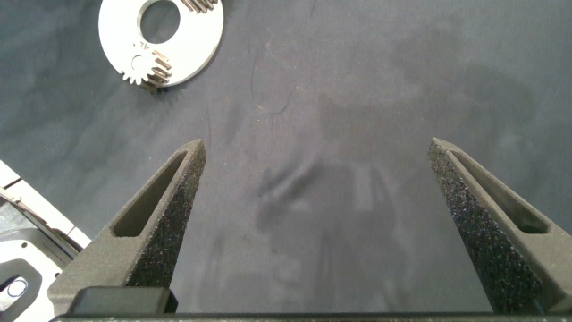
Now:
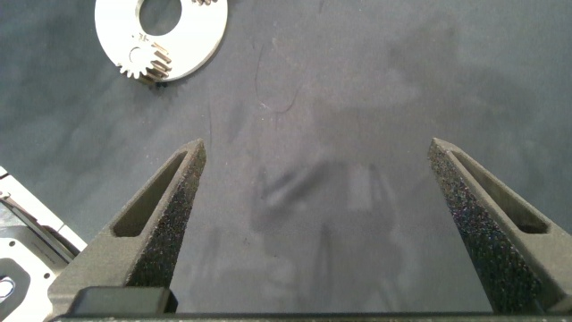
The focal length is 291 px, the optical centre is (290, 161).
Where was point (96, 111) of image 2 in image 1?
[102, 117]
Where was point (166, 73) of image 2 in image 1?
[167, 79]
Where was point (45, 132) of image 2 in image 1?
[53, 138]
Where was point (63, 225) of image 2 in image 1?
[73, 228]
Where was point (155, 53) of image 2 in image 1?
[155, 60]
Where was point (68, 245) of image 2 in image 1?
[77, 247]
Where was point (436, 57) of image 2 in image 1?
[424, 57]
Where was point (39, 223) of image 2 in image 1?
[49, 226]
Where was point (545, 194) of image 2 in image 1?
[533, 186]
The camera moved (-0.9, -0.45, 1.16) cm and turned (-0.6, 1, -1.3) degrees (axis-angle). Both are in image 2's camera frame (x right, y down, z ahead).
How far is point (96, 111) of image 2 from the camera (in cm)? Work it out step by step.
Match in image 1: (102, 117)
Lens distortion: small
Corrected for the turn = (102, 117) rotated by (0.6, -1, 1.3) degrees = (95, 109)
Parallax in y = 109 - 111 = -2 px, too small to triangulate
Depth by eye ≈ 30.4 cm
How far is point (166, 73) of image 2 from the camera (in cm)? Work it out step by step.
Match in image 1: (167, 79)
Lens distortion: small
Corrected for the turn = (167, 79) rotated by (0.6, -1, 1.3) degrees = (163, 72)
Parallax in x = 163 - 166 = -3 px, too small to triangulate
Depth by eye ≈ 28.7 cm
